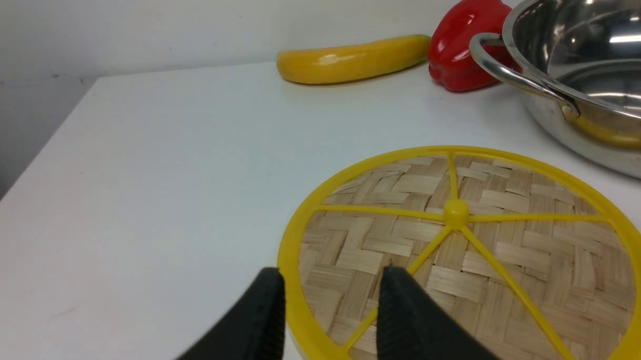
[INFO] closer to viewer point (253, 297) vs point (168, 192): point (253, 297)
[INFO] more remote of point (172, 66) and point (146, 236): point (172, 66)
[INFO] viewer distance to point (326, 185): 40.1 cm
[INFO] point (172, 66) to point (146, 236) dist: 33.3 cm
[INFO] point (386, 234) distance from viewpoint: 33.4 cm
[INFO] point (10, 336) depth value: 31.3 cm
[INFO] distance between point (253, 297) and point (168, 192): 35.0 cm
